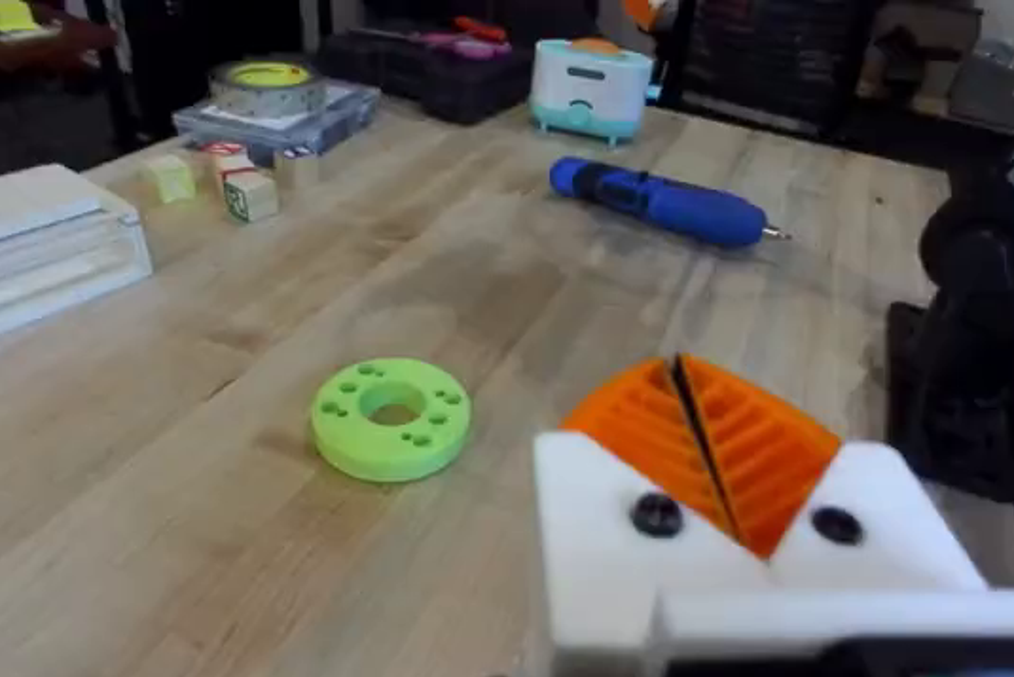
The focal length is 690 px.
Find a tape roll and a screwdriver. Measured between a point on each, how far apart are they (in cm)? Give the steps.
Tape roll: at (270, 88), depth ≈ 68.1 cm
Screwdriver: at (704, 215), depth ≈ 60.6 cm
Difference across the image ≈ 43.0 cm
Depth difference = 68.1 - 60.6 = 7.5 cm
Distance = √(difference across the image² + depth difference²) = √(43.0² + 7.5²) = 43.6 cm
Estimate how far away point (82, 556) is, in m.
0.317
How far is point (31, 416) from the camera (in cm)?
38.4
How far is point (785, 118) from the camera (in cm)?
172.7
